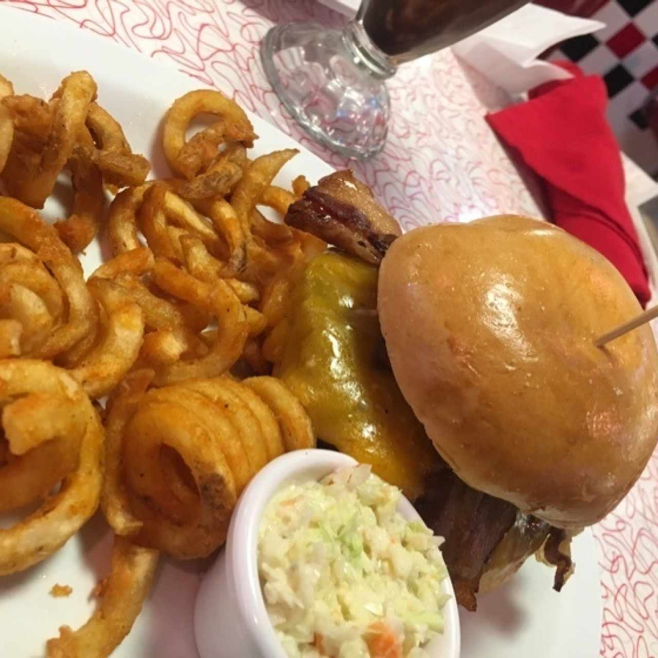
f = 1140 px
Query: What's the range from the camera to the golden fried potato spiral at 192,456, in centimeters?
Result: I'd estimate 30.3cm.
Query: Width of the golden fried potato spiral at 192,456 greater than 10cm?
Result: No
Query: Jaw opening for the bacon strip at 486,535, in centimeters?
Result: 3.6cm wide.
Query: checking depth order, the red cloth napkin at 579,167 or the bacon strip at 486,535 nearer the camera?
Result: Closer: the bacon strip
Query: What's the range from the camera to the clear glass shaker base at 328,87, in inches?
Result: Around 19.8in.
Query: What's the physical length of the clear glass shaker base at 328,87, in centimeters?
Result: around 7.1cm
